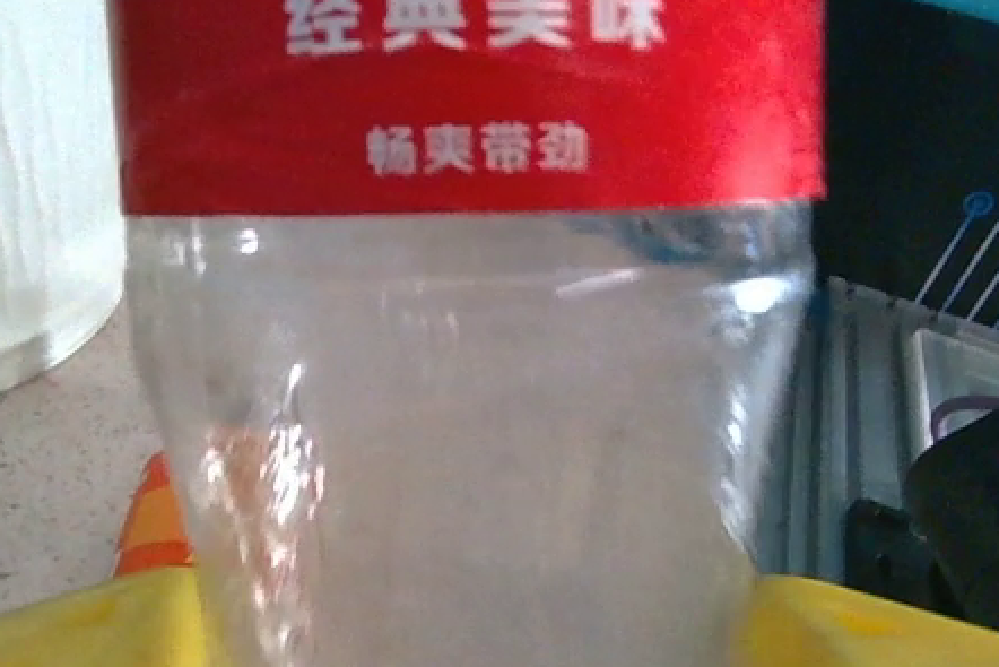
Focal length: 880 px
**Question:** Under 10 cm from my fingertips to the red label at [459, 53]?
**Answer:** yes

